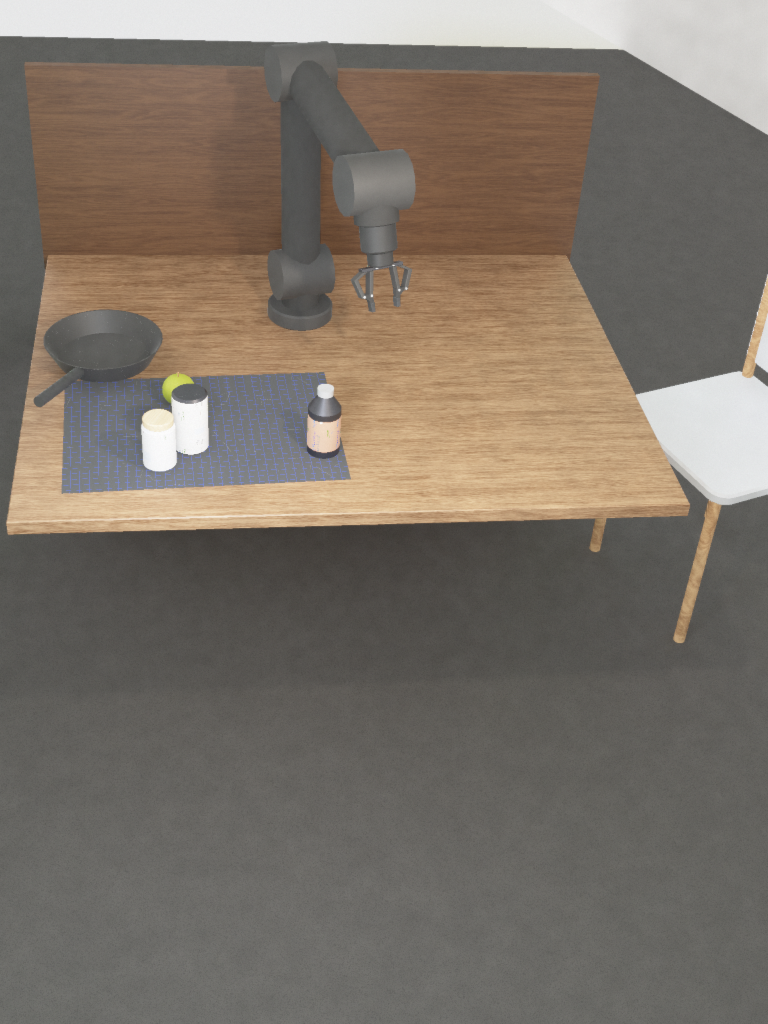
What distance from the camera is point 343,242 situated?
3183 mm

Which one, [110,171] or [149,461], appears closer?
[149,461]

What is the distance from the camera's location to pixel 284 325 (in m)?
2.903

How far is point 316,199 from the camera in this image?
9.122 ft

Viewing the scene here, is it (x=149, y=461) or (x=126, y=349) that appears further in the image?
(x=126, y=349)

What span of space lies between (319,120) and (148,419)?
0.645 metres

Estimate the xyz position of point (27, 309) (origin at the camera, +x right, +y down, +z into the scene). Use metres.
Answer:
(-1.164, -0.661, 4.380)

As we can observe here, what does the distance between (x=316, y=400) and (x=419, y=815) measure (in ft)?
3.061

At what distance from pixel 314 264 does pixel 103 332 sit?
0.469 metres

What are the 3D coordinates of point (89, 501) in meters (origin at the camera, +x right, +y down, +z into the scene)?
(-0.524, -0.019, 2.388)

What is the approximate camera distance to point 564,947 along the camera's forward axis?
2590 mm

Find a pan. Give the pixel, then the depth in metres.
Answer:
(99, 348), 2.789 metres

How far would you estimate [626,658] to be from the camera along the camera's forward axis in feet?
10.648

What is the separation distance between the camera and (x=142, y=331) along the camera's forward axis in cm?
282.2

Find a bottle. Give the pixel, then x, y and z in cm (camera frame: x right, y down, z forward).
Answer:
(324, 424), at (-11.0, -16.2, 248.7)

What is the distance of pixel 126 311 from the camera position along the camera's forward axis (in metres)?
2.836

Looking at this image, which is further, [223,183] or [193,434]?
[223,183]

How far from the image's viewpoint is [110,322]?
9.313 feet

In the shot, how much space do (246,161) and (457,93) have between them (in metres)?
0.497
